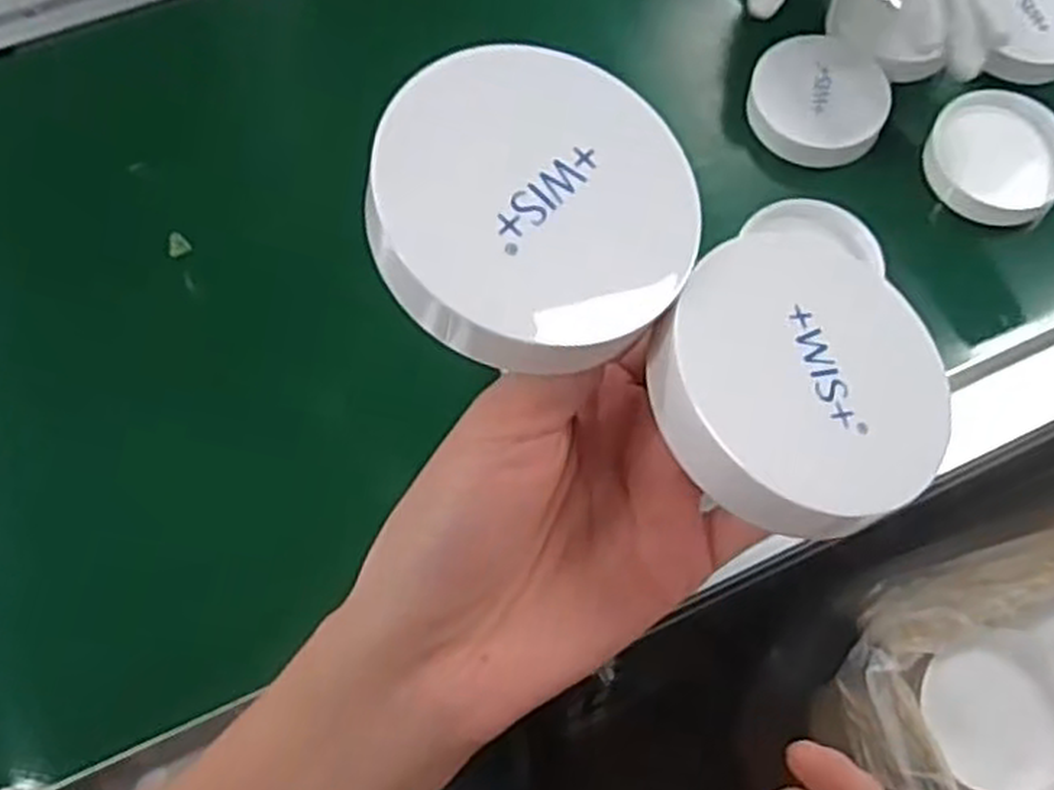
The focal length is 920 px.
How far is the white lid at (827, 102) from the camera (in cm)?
52.5
